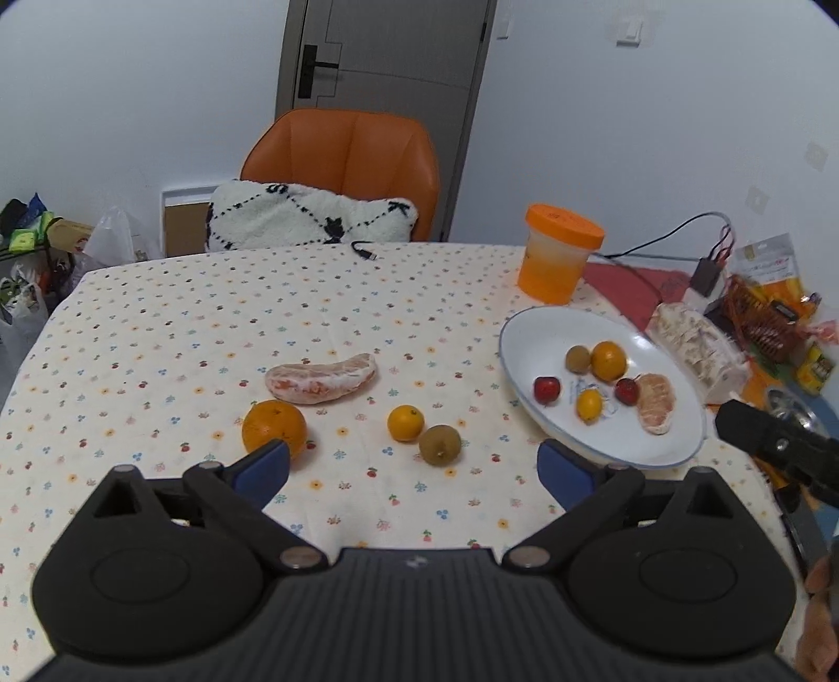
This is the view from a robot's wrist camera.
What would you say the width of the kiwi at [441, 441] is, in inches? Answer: Looks like 1.1 in.
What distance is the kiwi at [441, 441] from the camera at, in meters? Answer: I'd say 0.244 m.
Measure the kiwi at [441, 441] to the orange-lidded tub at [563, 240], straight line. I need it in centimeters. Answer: Roughly 29.2 cm in a straight line.
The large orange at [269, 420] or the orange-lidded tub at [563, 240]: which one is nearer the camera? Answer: The large orange, I think.
